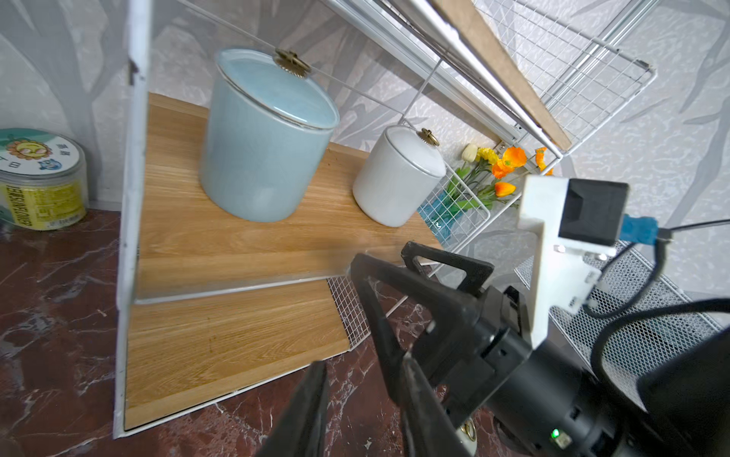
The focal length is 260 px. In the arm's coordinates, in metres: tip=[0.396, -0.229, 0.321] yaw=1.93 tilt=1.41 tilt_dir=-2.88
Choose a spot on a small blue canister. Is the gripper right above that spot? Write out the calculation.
Small blue canister: at (275, 116)
Going straight down, the gripper lands: below the picture
Offset right in the picture ≈ -0.072 m
Offset up in the picture ≈ 0.105 m
Picture right, in the arm's axes = (cos(yaw), sin(yaw)) = (cos(1.93), sin(1.93)) = (-0.352, 0.936)
Picture up, in the arm's axes = (-sin(yaw), cos(yaw)) = (-0.936, -0.352)
Move = offset right · picture right + offset up · picture up = -0.072 · (-0.352, 0.936) + 0.105 · (-0.936, -0.352) = (-0.073, -0.104) m
Goal = tip + move = (0.396, -0.229) + (-0.073, -0.104) = (0.323, -0.333) m
Distance to move = √((-0.073)² + (-0.104)²) = 0.127 m
Lined up (within 0.02 m)? 0.127 ≥ 0.02, so no
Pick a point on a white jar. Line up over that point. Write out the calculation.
White jar: at (404, 168)
Going straight down, the gripper lands: below the picture
Offset right in the picture ≈ 0.037 m
Offset up in the picture ≈ 0.174 m
Picture right, in the arm's axes = (cos(yaw), sin(yaw)) = (cos(1.93), sin(1.93)) = (-0.352, 0.936)
Picture up, in the arm's axes = (-sin(yaw), cos(yaw)) = (-0.936, -0.352)
Move = offset right · picture right + offset up · picture up = 0.037 · (-0.352, 0.936) + 0.174 · (-0.936, -0.352) = (-0.176, -0.027) m
Goal = tip + move = (0.396, -0.229) + (-0.176, -0.027) = (0.220, -0.256) m
Distance to move = √((-0.176)² + (-0.027)²) = 0.178 m
Already lined up (within 0.02 m)? 0.178 ≥ 0.02, so no
